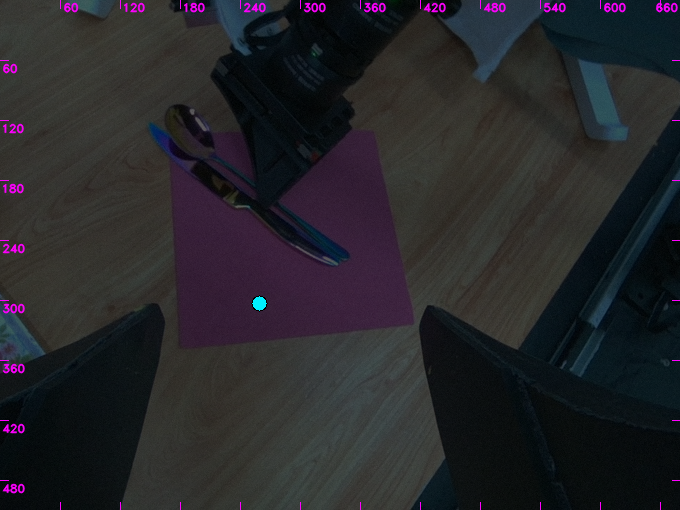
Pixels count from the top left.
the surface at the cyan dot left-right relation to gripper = left
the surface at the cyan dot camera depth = 39 centimetres
